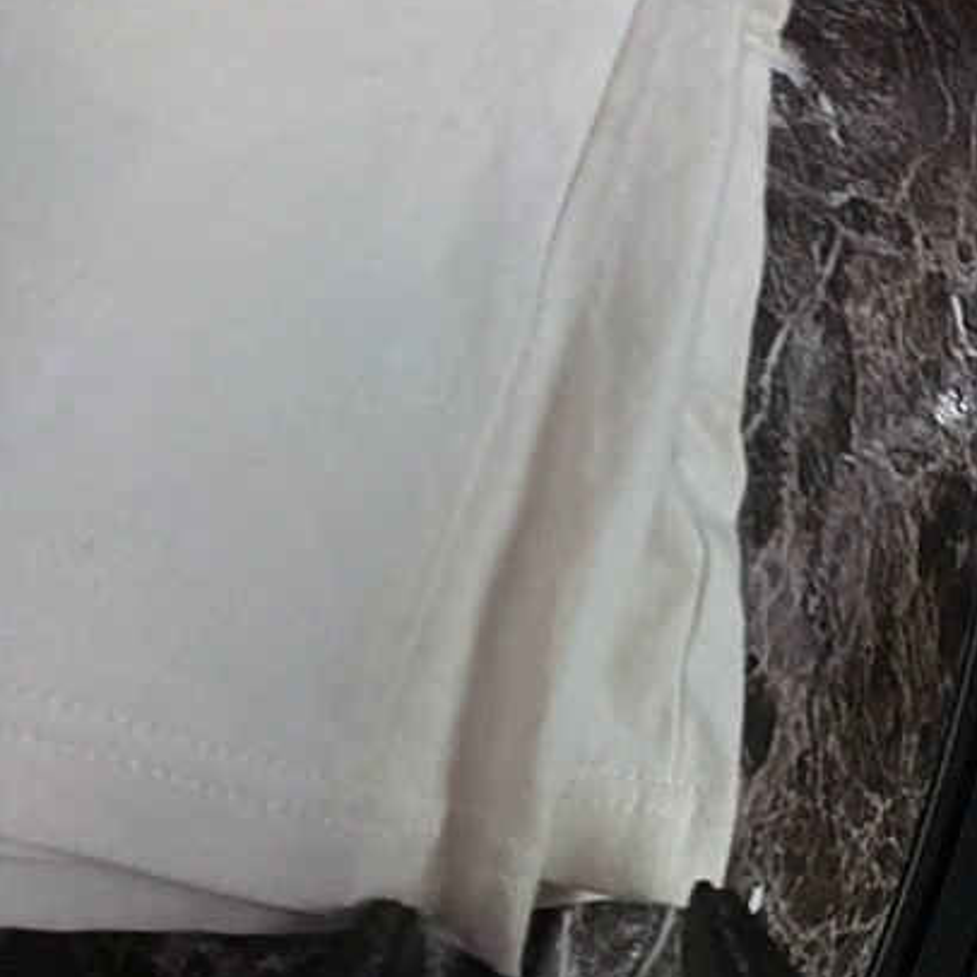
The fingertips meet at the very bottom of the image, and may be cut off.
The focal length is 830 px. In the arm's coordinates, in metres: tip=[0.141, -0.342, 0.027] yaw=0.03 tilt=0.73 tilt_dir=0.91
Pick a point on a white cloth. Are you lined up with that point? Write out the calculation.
White cloth: at (275, 275)
Spot straight below the gripper: (534, 918)
Gap right in the image ≈ -0.032 m
Gap up in the image ≈ 0.081 m
Image right, in the arm's axes = (cos(yaw), sin(yaw)) = (cos(0.03), sin(0.03)) = (1.000, 0.030)
Image up, in the arm's axes = (-sin(yaw), cos(yaw)) = (-0.030, 1.000)
Move = gap right × image right + gap up × image up = -0.032 × (1.000, 0.030) + 0.081 × (-0.030, 1.000) = (-0.034, 0.080) m
New position = tip + move = (0.141, -0.342) + (-0.034, 0.080) = (0.107, -0.262) m
Length of the move = √((-0.034)² + 0.080²) = 0.087 m
Lined up (within 0.02 m)? 0.087 ≥ 0.02, so no
